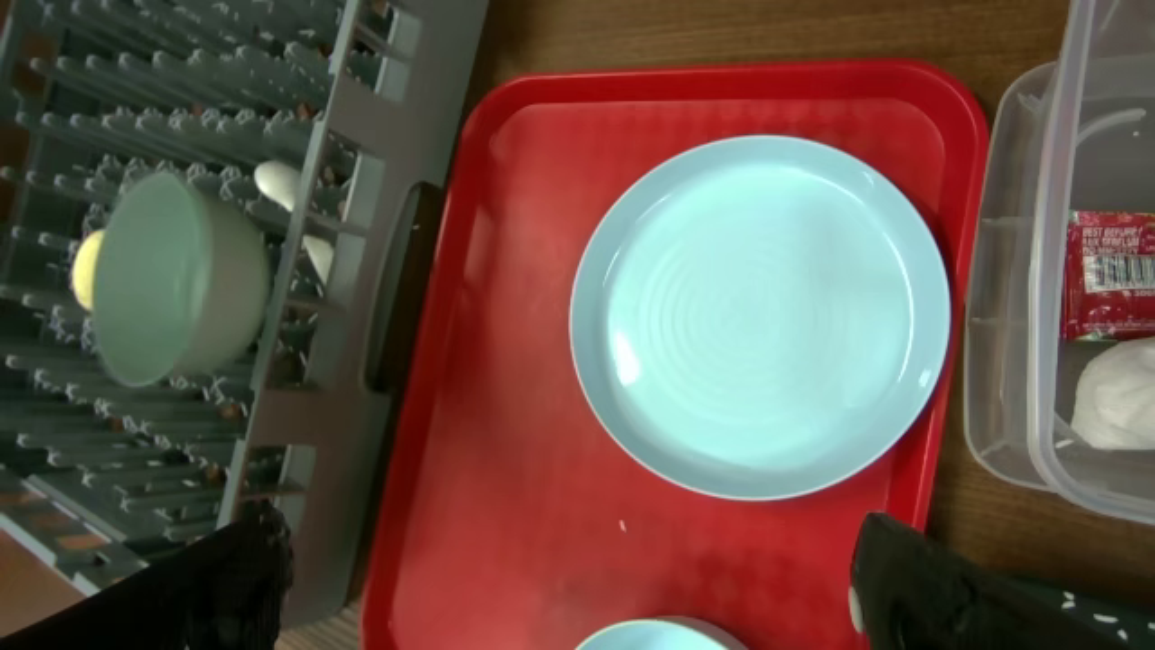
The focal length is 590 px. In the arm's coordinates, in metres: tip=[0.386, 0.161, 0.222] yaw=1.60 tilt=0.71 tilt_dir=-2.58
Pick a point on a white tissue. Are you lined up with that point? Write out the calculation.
White tissue: at (1112, 423)
Spot straight below the gripper: (752, 460)
Gap right in the image ≈ 0.135 m
Gap up in the image ≈ 0.019 m
Image right, in the arm's axes = (cos(yaw), sin(yaw)) = (cos(1.60), sin(1.60)) = (-0.029, 1.000)
Image up, in the arm's axes = (-sin(yaw), cos(yaw)) = (-1.000, -0.029)
Move = gap right × image right + gap up × image up = 0.135 × (-0.029, 1.000) + 0.019 × (-1.000, -0.029) = (-0.023, 0.134) m
Target = tip + move = (0.386, 0.161) + (-0.023, 0.134) = (0.363, 0.295) m
Length of the move = √((-0.023)² + 0.134²) = 0.136 m
Lined up (within 0.02 m)? 0.136 ≥ 0.02, so no
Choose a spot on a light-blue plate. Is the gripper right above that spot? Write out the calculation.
Light-blue plate: at (760, 306)
Spot straight below the gripper: (752, 460)
Gap right in the image ≈ 0.007 m
Gap up in the image ≈ 0.079 m
Image right, in the arm's axes = (cos(yaw), sin(yaw)) = (cos(1.60), sin(1.60)) = (-0.029, 1.000)
Image up, in the arm's axes = (-sin(yaw), cos(yaw)) = (-1.000, -0.029)
Move = gap right × image right + gap up × image up = 0.007 × (-0.029, 1.000) + 0.079 × (-1.000, -0.029) = (-0.079, 0.005) m
Target = tip + move = (0.386, 0.161) + (-0.079, 0.005) = (0.307, 0.166) m
Length of the move = √((-0.079)² + 0.005²) = 0.079 m
Lined up (within 0.02 m)? 0.079 ≥ 0.02, so no
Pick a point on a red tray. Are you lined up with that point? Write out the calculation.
Red tray: at (538, 544)
Spot straight below the gripper: (752, 460)
Gap right in the image ≈ -0.126 m
Gap up in the image ≈ -0.052 m
Image right, in the arm's axes = (cos(yaw), sin(yaw)) = (cos(1.60), sin(1.60)) = (-0.029, 1.000)
Image up, in the arm's axes = (-sin(yaw), cos(yaw)) = (-1.000, -0.029)
Move = gap right × image right + gap up × image up = -0.126 × (-0.029, 1.000) + (-0.052) × (-1.000, -0.029) = (0.056, -0.124) m
Target = tip + move = (0.386, 0.161) + (0.056, -0.124) = (0.442, 0.037) m
Length of the move = √(0.056² + (-0.124)²) = 0.136 m
Lined up (within 0.02 m)? 0.136 ≥ 0.02, so no
